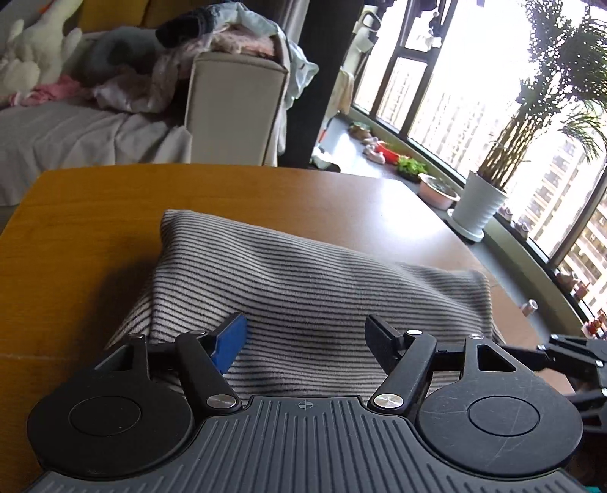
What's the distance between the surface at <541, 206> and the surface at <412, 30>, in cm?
237 centimetres
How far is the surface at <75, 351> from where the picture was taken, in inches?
5 inches
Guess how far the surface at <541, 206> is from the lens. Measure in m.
1.43 metres
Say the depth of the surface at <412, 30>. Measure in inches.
91 inches
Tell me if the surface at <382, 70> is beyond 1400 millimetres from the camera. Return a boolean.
true
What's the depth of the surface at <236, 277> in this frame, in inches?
5 inches
